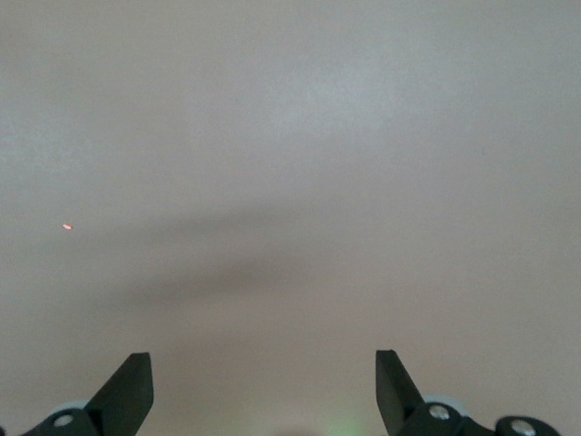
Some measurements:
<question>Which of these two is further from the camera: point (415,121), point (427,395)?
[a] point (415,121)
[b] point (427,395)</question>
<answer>[b]</answer>
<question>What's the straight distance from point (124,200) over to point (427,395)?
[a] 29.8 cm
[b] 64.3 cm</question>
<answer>[b]</answer>
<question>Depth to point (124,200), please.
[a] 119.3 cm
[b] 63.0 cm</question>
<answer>[b]</answer>
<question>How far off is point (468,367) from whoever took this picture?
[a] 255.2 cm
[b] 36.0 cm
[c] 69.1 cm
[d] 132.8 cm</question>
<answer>[c]</answer>
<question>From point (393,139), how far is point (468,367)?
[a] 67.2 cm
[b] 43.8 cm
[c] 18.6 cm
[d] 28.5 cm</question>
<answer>[b]</answer>
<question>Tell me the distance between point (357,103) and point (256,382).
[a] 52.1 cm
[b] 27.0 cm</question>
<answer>[a]</answer>
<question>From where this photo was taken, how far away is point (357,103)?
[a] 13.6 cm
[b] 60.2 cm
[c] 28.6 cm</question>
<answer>[b]</answer>
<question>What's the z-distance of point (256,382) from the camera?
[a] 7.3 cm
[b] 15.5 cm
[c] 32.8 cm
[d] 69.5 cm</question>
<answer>[d]</answer>
